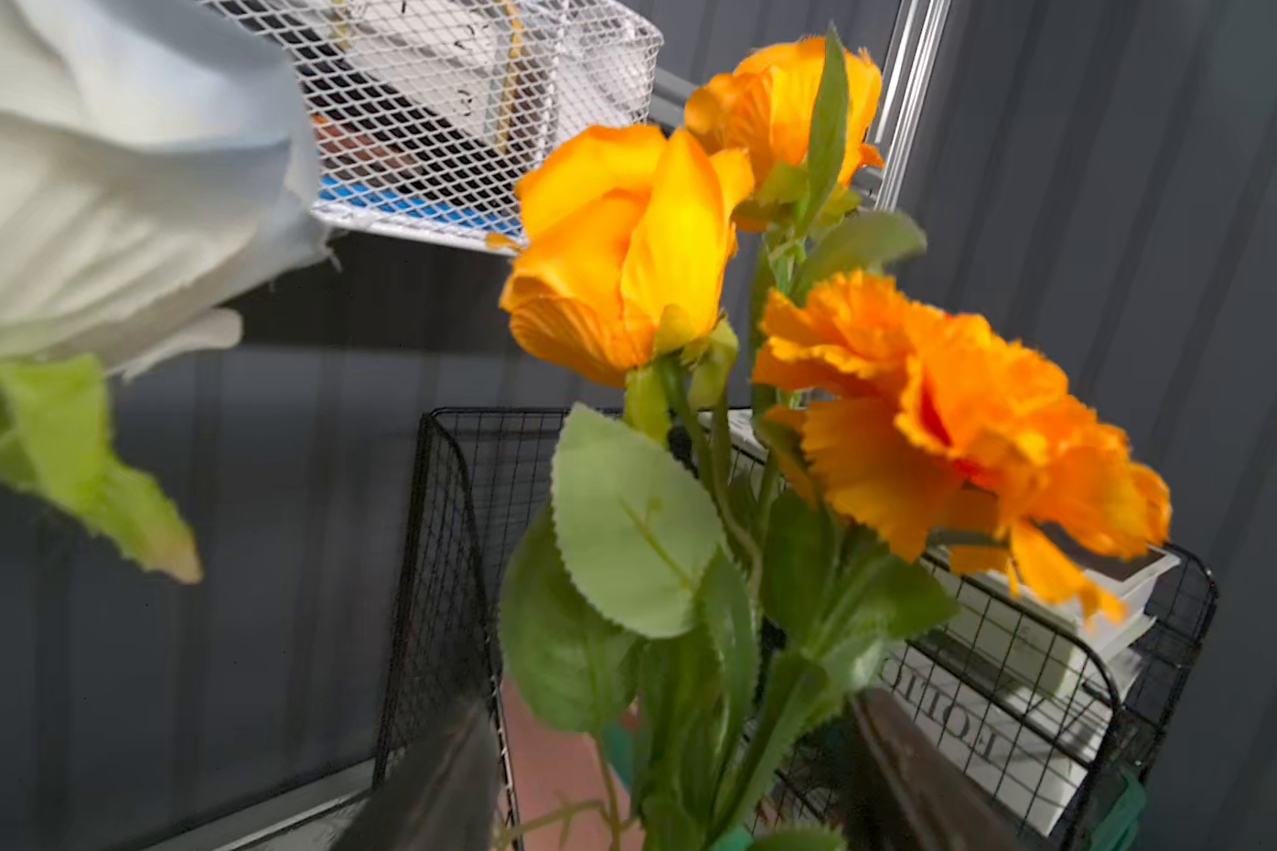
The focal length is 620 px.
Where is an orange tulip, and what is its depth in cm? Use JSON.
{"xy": [628, 202], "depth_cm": 14.5}
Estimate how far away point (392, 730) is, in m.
0.423
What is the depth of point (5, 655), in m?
0.289
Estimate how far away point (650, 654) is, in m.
0.145
